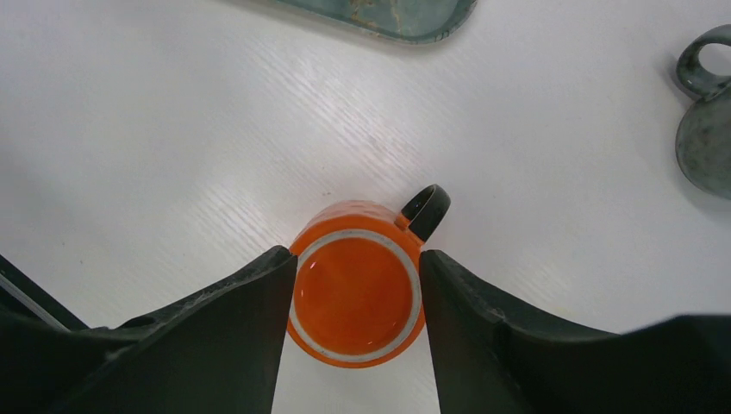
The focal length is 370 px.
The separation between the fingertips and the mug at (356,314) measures 4 centimetres.
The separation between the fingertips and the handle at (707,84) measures 27 centimetres.
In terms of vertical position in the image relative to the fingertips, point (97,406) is further down.
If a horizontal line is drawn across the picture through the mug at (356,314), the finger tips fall above it.
